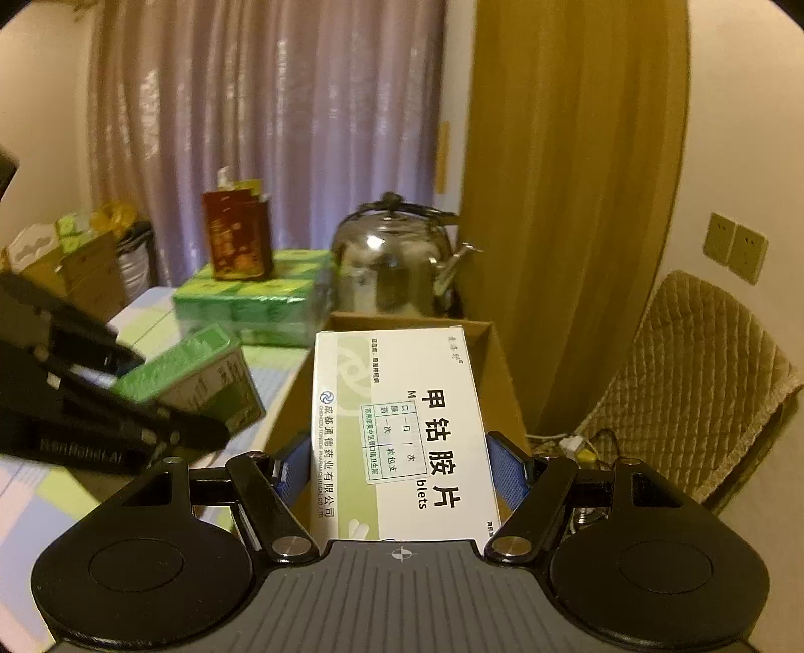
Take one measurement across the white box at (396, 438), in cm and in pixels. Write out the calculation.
Actual size ≈ 6.4 cm
Edges: (312, 438), (485, 438)
Size in pixels = 485 - 312 = 173 px
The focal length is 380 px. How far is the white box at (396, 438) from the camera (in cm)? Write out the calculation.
Depth = focal length × actual size / size in pixels = 380 × 6.4 / 173 = 14.1 cm
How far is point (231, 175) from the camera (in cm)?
138.4
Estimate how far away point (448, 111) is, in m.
0.951
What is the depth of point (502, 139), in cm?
63.1
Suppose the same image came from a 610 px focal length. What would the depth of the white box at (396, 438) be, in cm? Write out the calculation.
Depth = focal length × actual size / size in pixels = 610 × 6.4 / 173 = 22.6 cm
